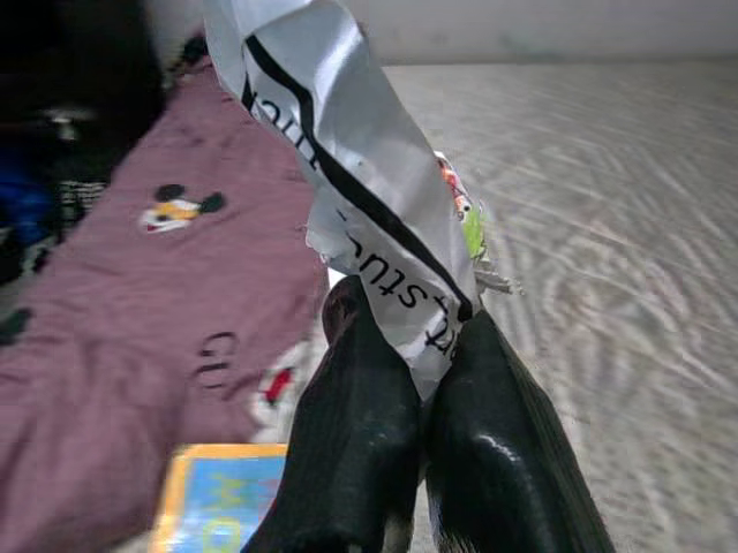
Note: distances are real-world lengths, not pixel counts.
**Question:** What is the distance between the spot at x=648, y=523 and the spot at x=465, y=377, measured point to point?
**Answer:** approx. 0.447 metres

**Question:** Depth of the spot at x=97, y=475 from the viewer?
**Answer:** approx. 0.378 metres

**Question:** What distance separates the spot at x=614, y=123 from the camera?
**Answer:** approx. 0.971 metres

